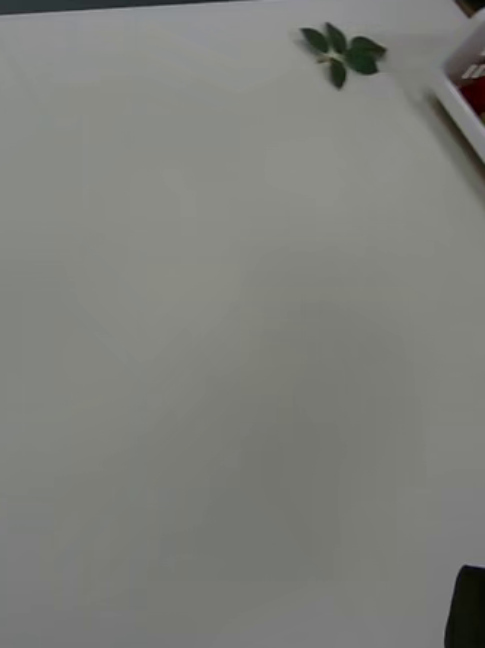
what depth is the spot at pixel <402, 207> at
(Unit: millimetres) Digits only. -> 652
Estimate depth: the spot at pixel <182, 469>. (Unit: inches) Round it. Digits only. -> 16
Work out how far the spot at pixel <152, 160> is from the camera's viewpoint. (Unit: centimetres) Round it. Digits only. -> 51
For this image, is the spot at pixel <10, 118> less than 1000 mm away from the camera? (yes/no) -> Yes.
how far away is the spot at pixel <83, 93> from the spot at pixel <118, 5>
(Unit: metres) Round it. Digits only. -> 1.49
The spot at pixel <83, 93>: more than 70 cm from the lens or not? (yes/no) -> No.
